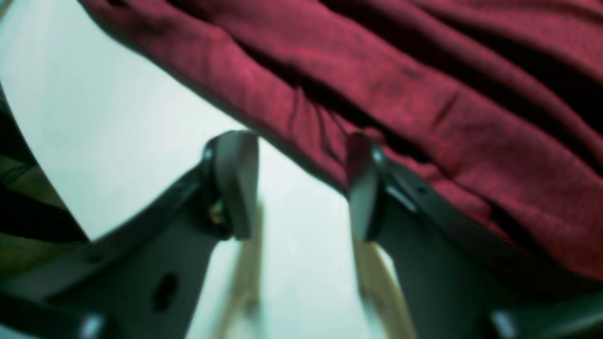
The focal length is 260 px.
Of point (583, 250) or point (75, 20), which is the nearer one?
point (583, 250)

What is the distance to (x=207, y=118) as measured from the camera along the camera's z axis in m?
0.152

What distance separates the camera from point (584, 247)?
4.39 inches

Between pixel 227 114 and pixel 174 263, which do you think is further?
pixel 227 114

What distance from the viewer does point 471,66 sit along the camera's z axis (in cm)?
13.7

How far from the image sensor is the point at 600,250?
10.9cm

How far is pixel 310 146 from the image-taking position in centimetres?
13.6

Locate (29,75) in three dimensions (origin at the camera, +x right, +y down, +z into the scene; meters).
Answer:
(-0.199, -0.069, 0.185)

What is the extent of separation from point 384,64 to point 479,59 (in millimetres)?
49

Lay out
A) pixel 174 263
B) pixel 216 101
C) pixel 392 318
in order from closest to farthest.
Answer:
pixel 174 263 → pixel 392 318 → pixel 216 101

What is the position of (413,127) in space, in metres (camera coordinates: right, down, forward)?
(0.057, -0.022, 0.132)

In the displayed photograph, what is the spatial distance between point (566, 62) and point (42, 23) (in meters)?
0.351

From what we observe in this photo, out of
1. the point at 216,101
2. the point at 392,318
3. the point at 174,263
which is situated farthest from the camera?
the point at 216,101

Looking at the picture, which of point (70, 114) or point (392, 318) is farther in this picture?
point (70, 114)

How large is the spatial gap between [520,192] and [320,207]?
0.317ft

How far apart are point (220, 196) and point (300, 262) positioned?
0.058 m

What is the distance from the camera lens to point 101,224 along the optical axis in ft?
0.461

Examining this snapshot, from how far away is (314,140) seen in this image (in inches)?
5.40

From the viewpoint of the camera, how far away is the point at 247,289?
124mm

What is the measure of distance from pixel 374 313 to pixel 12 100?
271 millimetres

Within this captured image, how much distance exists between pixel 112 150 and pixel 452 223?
177mm

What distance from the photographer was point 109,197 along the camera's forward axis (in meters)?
0.145

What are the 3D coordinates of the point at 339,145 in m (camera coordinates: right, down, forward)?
(0.019, -0.013, 0.135)
